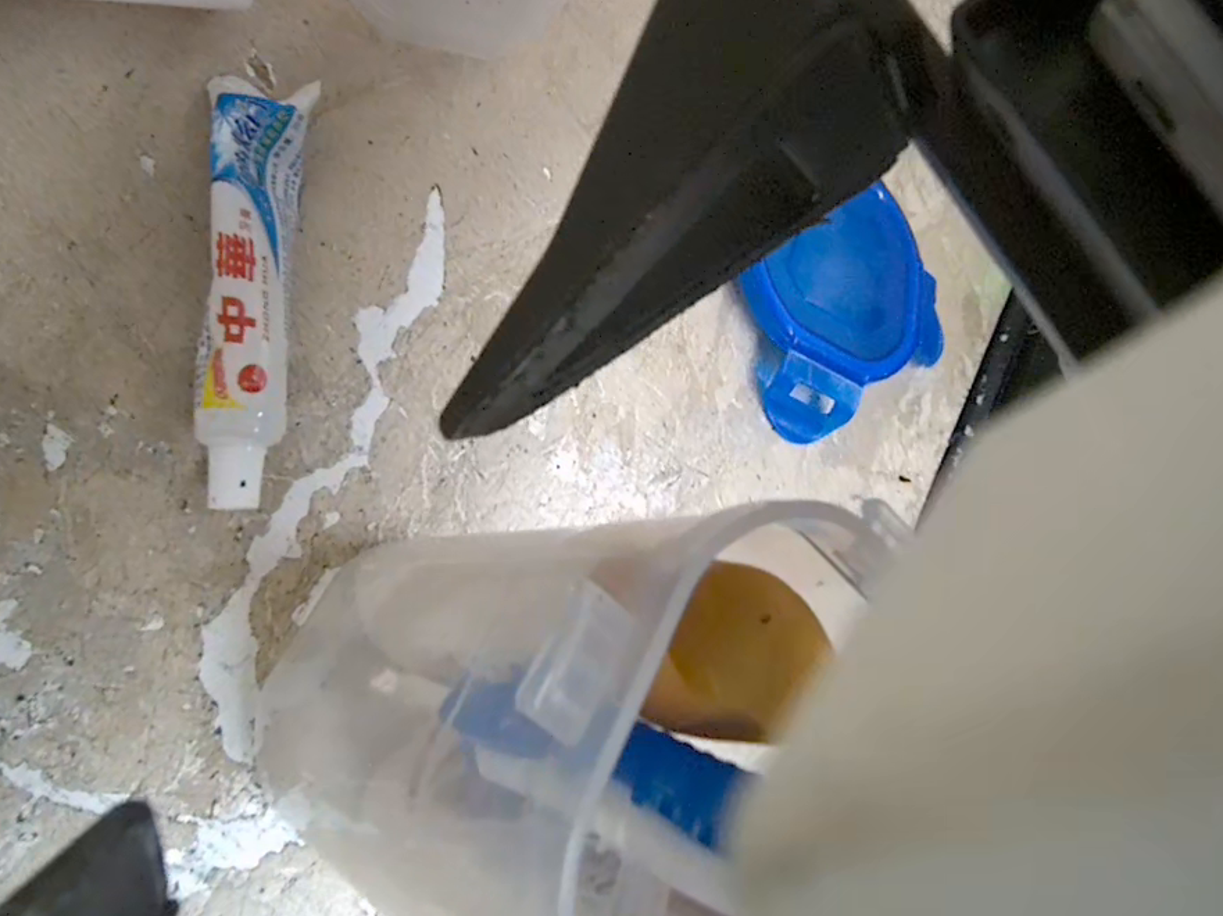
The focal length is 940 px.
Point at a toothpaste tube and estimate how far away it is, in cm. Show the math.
Location: (260, 124)
Opposite edges: (239, 510), (263, 91)
Size in the image = √((263 - 239)² + (510 - 91)²) = 420 px
True size ≈ 9.3 cm
Distance from the camera = focal length × true size / size in the image = 940 × 9.3 / 420 = 20.8 cm
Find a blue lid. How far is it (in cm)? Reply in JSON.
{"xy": [843, 297], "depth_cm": 33.2}
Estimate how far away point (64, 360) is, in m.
0.207
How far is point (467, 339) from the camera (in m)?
0.260
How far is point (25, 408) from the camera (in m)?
0.201
